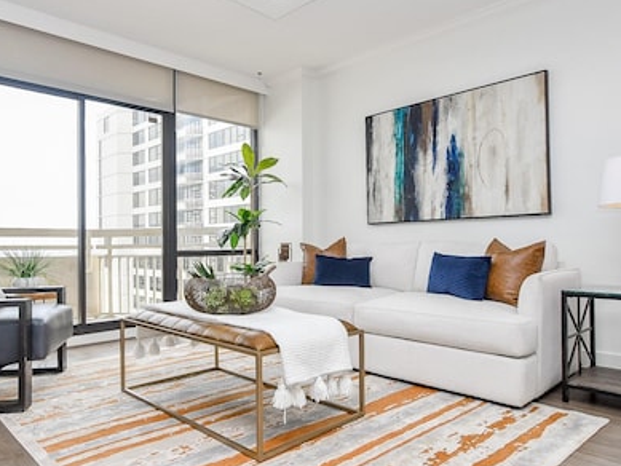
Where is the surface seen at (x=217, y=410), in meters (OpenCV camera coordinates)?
(-0.48, 0.91, 2.47)

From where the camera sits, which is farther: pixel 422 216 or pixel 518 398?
pixel 422 216

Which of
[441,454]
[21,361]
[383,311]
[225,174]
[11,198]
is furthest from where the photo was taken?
[225,174]

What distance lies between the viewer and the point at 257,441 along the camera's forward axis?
191 centimetres

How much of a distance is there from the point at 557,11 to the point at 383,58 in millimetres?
1481

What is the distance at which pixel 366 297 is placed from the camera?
3536 mm

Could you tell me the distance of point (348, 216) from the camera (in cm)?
490

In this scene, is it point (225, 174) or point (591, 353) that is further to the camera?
point (225, 174)

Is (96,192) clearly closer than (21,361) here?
No

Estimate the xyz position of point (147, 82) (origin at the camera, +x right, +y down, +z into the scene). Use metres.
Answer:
(-1.50, -1.38, 4.38)

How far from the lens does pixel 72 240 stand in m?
4.12

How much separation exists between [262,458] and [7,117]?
337cm

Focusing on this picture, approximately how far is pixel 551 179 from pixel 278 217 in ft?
8.61

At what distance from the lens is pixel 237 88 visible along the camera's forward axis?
17.0 ft

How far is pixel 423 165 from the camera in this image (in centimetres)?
424

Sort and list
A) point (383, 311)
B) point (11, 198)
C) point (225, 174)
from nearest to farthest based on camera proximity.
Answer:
point (383, 311)
point (11, 198)
point (225, 174)

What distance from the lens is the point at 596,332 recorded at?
3.39 metres

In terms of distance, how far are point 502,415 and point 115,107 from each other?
3882 mm

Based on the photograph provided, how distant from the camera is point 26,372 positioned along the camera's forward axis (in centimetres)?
242

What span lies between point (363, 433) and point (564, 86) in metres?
2.78

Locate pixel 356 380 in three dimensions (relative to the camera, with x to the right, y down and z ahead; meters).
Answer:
(0.28, 0.93, 3.12)

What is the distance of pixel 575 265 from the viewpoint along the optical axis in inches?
136

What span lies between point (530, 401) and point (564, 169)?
5.56ft
